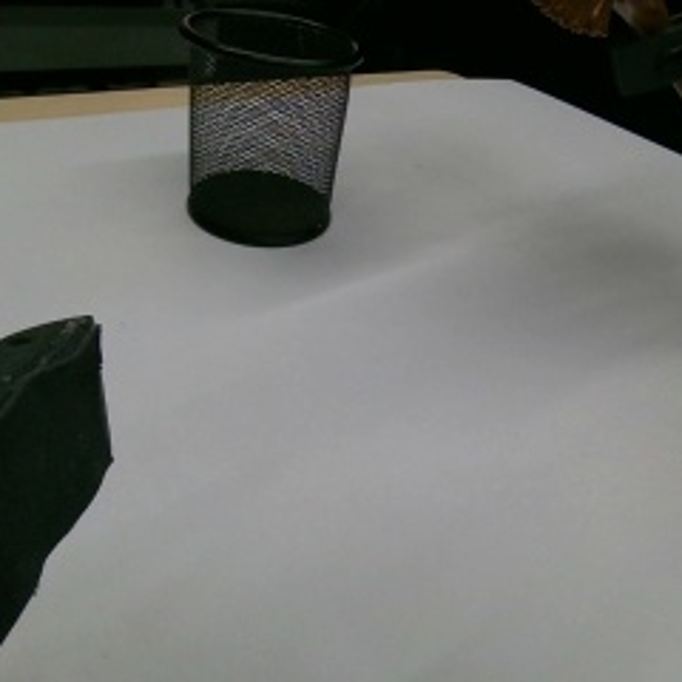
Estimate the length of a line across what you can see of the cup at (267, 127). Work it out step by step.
Physical span ≈ 7.5 cm
Edge pixels: (191, 127), (342, 127)
Apparent span = 342 − 191 = 151 px
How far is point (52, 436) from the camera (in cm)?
7.6
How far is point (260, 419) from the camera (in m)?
0.238
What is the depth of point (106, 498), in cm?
19.9
